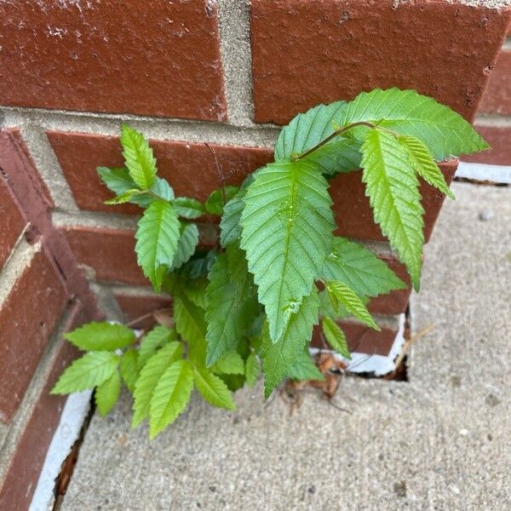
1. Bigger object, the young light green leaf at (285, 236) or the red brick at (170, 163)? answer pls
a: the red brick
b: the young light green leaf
a
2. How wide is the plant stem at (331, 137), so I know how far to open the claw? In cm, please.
0.3 cm.
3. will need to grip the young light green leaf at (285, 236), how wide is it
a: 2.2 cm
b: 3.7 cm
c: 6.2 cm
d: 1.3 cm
c
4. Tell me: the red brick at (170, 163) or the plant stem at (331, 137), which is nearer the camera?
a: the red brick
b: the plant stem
b
